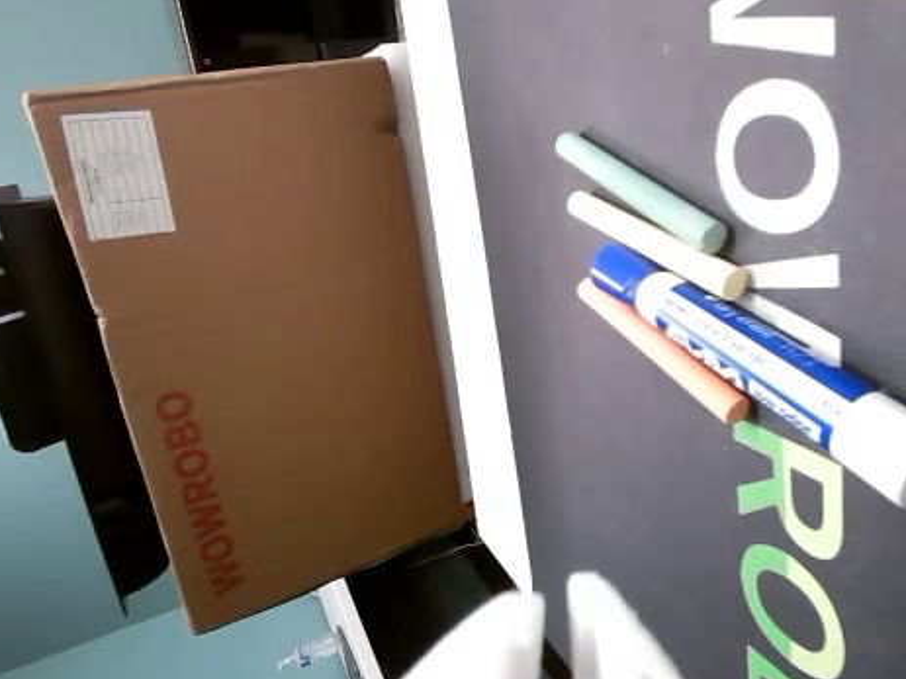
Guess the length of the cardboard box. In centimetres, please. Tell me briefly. Somewhere around 38.7 cm.
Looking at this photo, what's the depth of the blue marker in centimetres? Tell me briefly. 13.7 cm.
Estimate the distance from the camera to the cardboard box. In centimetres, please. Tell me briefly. Looks like 45.0 cm.
